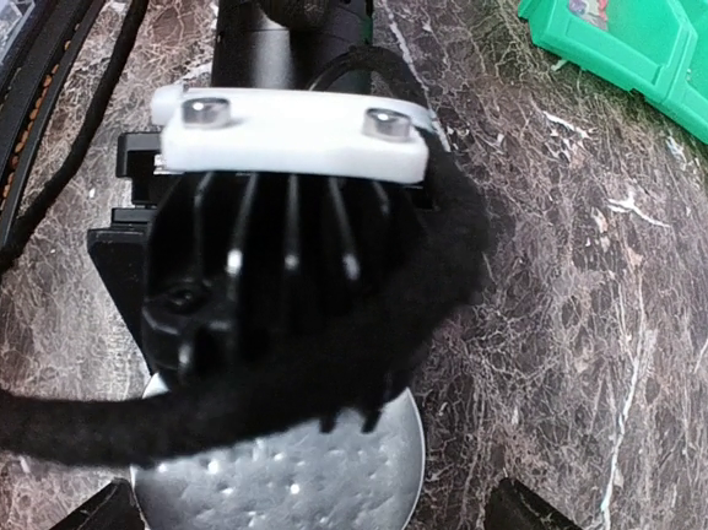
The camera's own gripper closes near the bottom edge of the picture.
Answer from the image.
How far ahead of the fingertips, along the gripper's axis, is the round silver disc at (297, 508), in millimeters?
About 7 mm, forward only.
